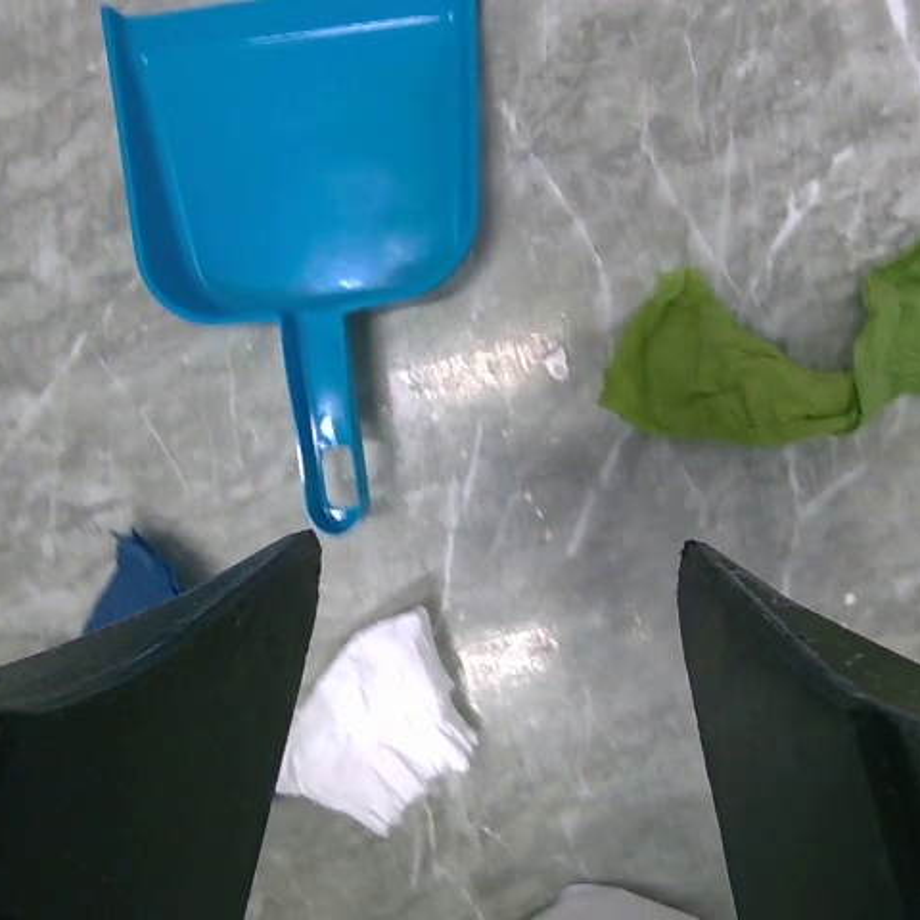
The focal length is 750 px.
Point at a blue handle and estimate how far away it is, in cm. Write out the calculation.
Location: (315, 353)
Opposite edges: (311, 310), (342, 531)
Span in the image = √((342 - 311)² + (531 - 310)²) = 223 px
Physical span ≈ 7.4 cm
Distance from the camera = focal length · physical span / span in the image = 750 · 7.4 / 223 = 24.9 cm
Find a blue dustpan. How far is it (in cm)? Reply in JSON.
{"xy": [298, 135], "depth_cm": 25.8}
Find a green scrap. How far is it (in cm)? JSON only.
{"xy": [690, 374], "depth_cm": 24.9}
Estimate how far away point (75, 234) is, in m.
0.27
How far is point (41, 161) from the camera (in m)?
0.27
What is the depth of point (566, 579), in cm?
27.6
